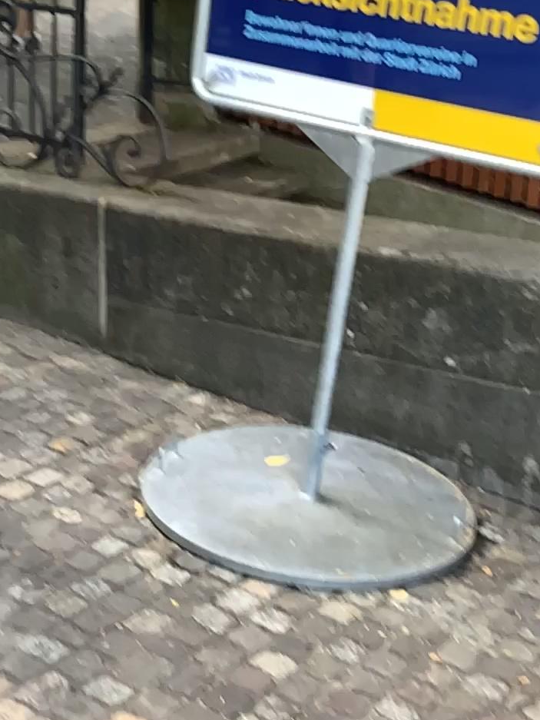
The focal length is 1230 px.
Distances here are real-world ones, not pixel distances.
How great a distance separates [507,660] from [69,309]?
2233 millimetres

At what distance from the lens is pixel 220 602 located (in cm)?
287

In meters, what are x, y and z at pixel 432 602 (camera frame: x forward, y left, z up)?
(3.00, -0.40, -0.60)

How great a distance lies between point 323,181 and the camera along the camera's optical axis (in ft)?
13.7

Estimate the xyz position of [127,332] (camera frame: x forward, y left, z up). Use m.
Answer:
(4.29, 0.50, 0.10)

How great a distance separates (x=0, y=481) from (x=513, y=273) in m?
1.55

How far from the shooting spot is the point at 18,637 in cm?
265

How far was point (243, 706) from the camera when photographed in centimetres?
250

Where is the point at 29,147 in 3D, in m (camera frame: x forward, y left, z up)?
(4.58, 0.89, 0.78)

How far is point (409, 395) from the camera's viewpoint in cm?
378

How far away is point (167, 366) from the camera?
4.21m

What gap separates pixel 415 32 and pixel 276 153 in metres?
1.58

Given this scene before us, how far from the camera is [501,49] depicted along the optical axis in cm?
288

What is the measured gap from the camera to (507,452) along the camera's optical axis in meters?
3.65

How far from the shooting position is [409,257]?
3.69 m
